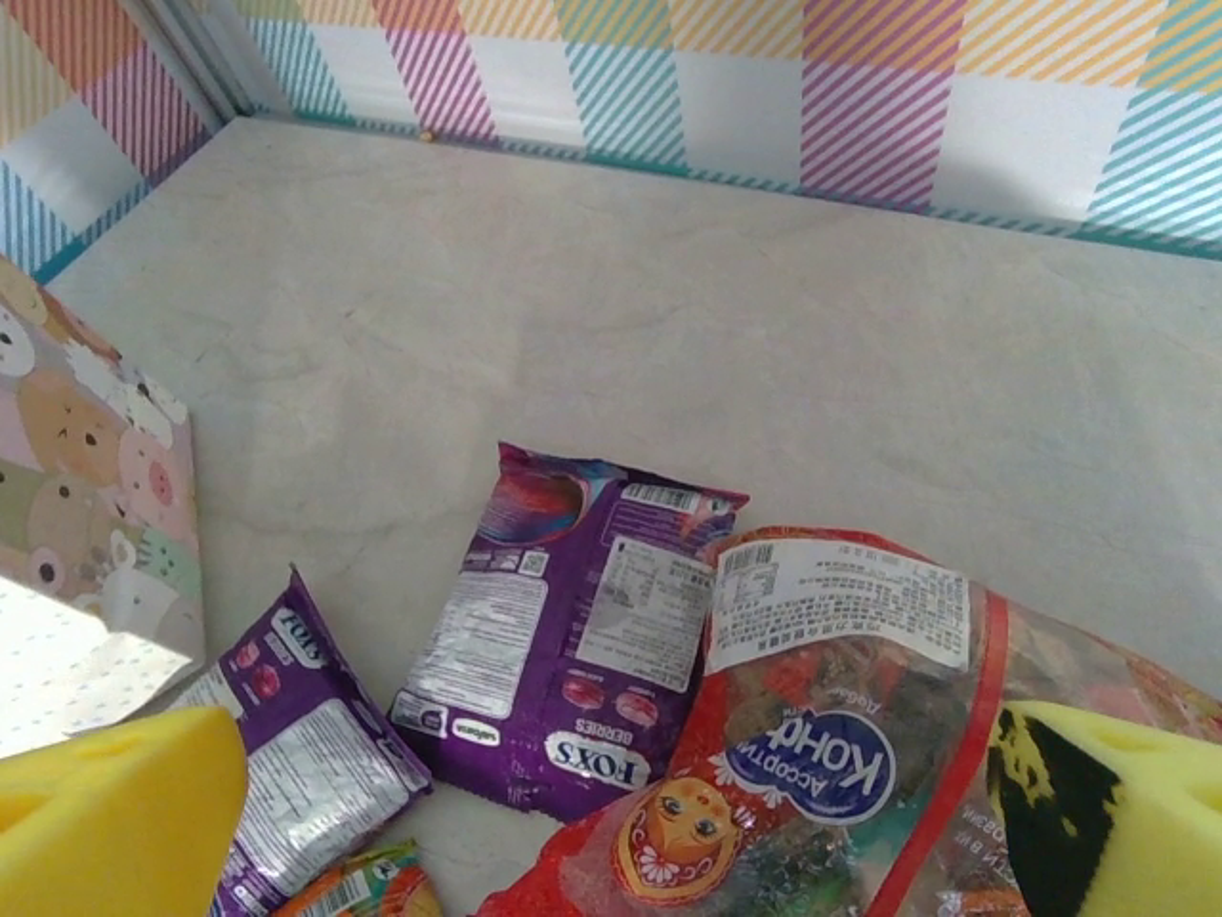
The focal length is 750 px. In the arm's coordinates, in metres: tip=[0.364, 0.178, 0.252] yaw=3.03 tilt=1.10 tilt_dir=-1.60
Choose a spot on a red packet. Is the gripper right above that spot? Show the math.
Red packet: pixel (860, 746)
Where the gripper would land: (706, 896)
Error right in the image ≈ 0.048 m
Error up in the image ≈ 0.036 m
Image right, in the arm's axes = (cos(yaw), sin(yaw)) = (cos(3.03), sin(3.03)) = (-0.994, 0.111)
Image up, in the arm's axes = (-sin(yaw), cos(yaw)) = (-0.111, -0.994)
Move = error right * image right + error up * image up = 0.048 * (-0.994, 0.111) + 0.036 * (-0.111, -0.994) = (-0.052, -0.030) m
Goal = tip + move = (0.364, 0.178) + (-0.052, -0.030) = (0.312, 0.148) m
Length of the move = sqrt((-0.052)^2 + (-0.030)^2) = 0.060 m
Lined up (within 0.02 m)? 0.060 >= 0.02, so no
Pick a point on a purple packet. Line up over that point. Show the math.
Purple packet: pixel (573, 631)
Where the gripper would land: (706, 896)
Error right in the image ≈ -0.053 m
Error up in the image ≈ 0.109 m
Image right, in the arm's axes = (cos(yaw), sin(yaw)) = (cos(3.03), sin(3.03)) = (-0.994, 0.111)
Image up, in the arm's axes = (-sin(yaw), cos(yaw)) = (-0.111, -0.994)
Move = error right * image right + error up * image up = -0.053 * (-0.994, 0.111) + 0.109 * (-0.111, -0.994) = (0.041, -0.114) m
Goal = tip + move = (0.364, 0.178) + (0.041, -0.114) = (0.405, 0.064) m
Length of the move = sqrt(0.041^2 + (-0.114)^2) = 0.121 m
Already lined up (within 0.02 m)? 0.121 >= 0.02, so no
